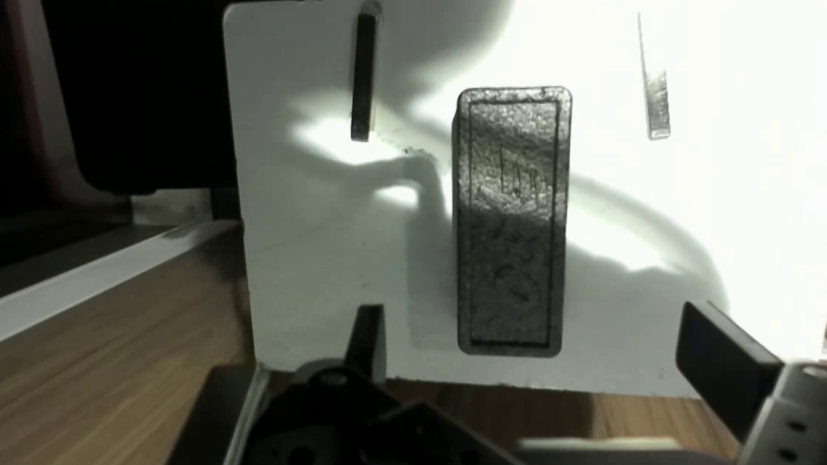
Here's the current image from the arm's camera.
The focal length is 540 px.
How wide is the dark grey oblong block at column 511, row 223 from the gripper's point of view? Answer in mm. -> I'd put it at 54mm.
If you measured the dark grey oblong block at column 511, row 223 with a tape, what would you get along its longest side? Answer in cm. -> Roughly 13.2cm.
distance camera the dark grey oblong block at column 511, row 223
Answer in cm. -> Around 26.4cm.
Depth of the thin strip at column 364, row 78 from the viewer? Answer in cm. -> Approximately 27.9cm.
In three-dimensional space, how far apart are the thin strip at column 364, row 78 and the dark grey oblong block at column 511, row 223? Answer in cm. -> It comes to 10.7cm.
